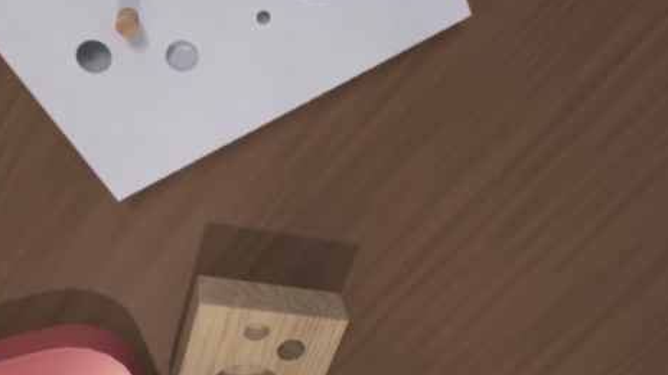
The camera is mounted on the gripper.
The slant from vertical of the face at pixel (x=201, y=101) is 90°.
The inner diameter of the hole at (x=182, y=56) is 0.011m.
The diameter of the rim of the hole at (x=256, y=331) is 0.011m.
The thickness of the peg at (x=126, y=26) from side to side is 0.007m.
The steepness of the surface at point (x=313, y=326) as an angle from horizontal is 0°.
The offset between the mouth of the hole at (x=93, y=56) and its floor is 0.012m.
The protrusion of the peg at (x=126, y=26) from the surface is 0.010m.
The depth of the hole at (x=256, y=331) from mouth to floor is 0.003m.
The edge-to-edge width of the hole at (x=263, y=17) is 0.005m.
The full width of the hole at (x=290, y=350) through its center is 0.013m.
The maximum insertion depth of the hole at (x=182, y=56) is 0.004m.
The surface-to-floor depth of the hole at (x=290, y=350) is 0.011m.
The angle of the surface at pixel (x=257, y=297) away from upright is 0°.
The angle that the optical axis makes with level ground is 57°.
